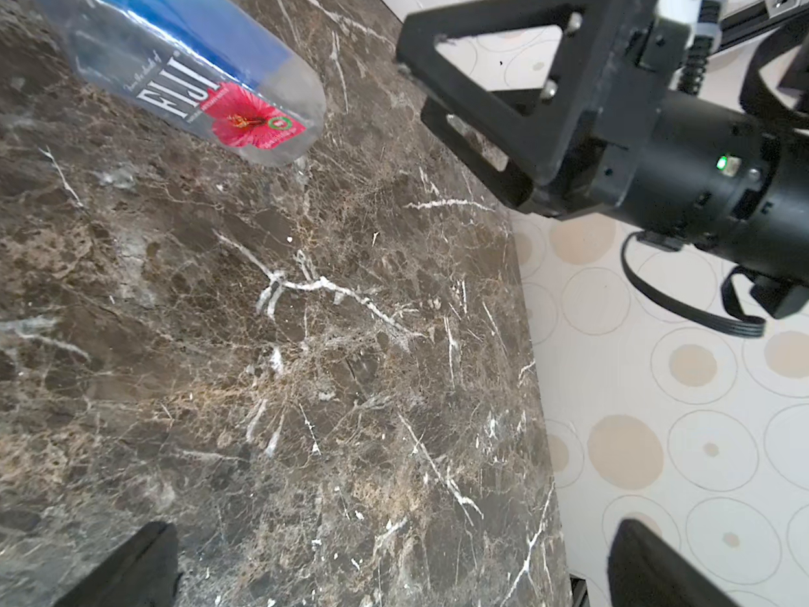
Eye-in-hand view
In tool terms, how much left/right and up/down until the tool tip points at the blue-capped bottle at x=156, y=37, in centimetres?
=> Left by 10 cm and up by 10 cm.
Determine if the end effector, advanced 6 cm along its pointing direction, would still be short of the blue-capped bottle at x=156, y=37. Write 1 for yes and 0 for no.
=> 1
